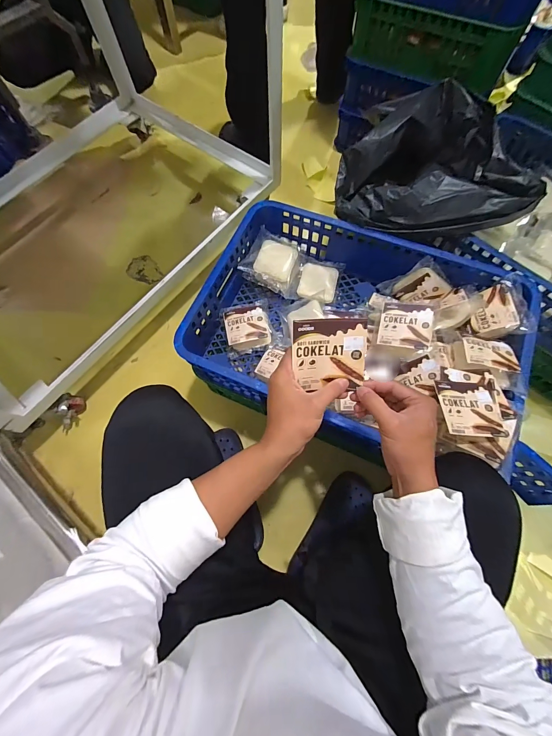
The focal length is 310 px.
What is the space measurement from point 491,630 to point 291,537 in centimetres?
49.0

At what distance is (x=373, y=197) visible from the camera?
643mm

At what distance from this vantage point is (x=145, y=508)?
0.34 m

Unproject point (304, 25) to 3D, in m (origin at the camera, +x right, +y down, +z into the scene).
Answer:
(0.135, -1.623, 1.413)

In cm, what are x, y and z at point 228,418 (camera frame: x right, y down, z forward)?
(-13.2, 13.3, 84.8)

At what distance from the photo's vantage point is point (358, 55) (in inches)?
33.93

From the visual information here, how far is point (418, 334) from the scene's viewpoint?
0.59 meters

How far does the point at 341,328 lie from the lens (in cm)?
36.6

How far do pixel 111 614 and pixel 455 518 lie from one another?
316 mm

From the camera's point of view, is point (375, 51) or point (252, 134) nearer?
point (375, 51)

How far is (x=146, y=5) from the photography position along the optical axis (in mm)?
1400

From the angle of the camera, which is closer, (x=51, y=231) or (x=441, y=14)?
(x=441, y=14)

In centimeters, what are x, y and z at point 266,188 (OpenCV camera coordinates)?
(-2.9, -52.5, 88.6)

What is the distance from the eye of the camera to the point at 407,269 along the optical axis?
683 mm

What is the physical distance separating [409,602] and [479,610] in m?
0.06

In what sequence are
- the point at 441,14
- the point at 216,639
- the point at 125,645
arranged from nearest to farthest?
the point at 125,645
the point at 216,639
the point at 441,14

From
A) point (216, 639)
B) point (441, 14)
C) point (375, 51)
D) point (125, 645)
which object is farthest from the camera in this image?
point (375, 51)

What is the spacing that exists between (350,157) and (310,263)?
0.767ft

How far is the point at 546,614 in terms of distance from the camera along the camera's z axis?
64.8 centimetres

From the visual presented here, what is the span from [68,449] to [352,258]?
873 mm

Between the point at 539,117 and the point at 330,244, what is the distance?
63.9cm

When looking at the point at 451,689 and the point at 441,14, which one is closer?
the point at 451,689

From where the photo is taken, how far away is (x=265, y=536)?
0.72 metres
